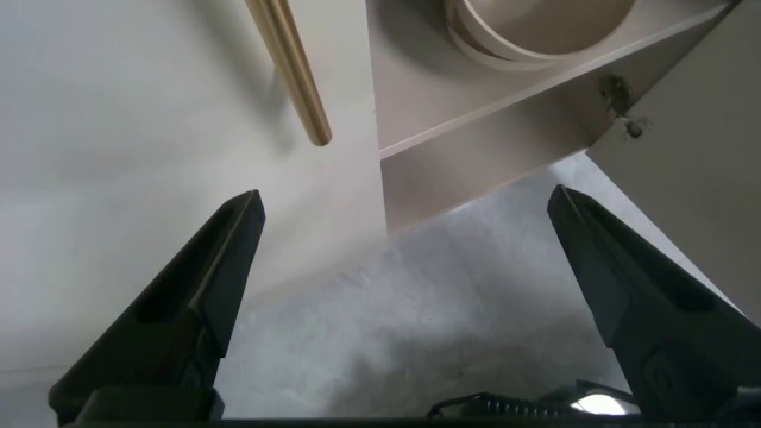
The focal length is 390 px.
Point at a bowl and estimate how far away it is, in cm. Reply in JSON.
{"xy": [527, 30], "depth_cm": 34.2}
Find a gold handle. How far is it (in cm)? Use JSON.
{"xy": [287, 36], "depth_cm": 12.6}
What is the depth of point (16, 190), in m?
0.157
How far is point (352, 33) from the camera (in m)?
0.170
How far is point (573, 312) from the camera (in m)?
0.659
